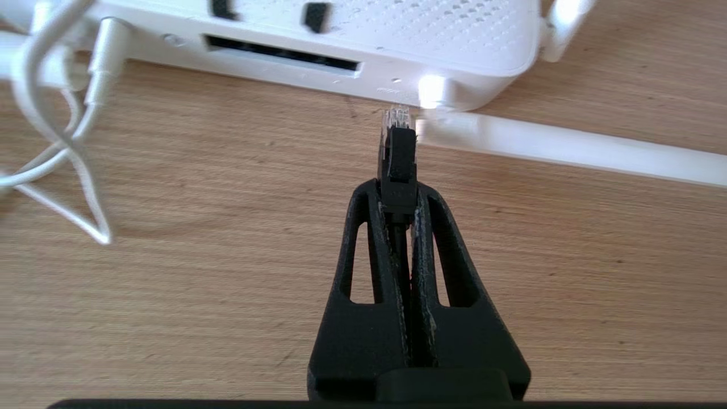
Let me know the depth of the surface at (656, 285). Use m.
0.184
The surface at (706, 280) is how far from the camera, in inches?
7.5
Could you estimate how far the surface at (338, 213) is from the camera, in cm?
15.7
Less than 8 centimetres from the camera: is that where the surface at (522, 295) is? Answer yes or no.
No
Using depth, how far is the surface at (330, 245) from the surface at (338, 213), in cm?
1.4
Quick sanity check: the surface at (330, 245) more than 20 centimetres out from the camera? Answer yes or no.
No
